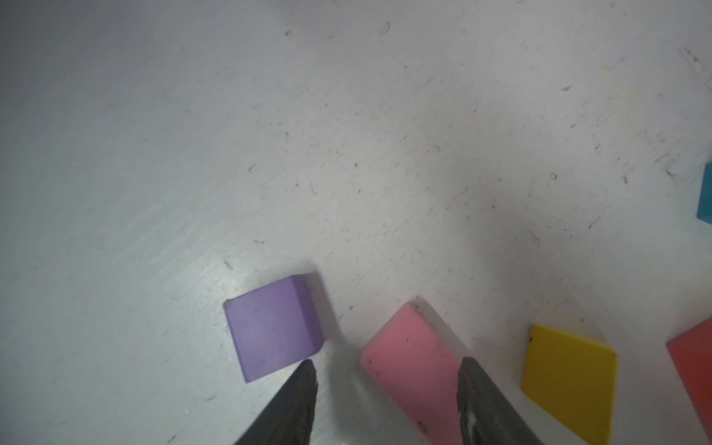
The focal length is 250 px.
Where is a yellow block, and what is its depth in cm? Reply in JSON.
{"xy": [569, 368], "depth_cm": 8.8}
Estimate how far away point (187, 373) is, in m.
0.10
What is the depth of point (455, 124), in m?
0.12
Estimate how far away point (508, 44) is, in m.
0.13
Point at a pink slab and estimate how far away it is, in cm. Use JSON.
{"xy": [409, 360], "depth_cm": 9.4}
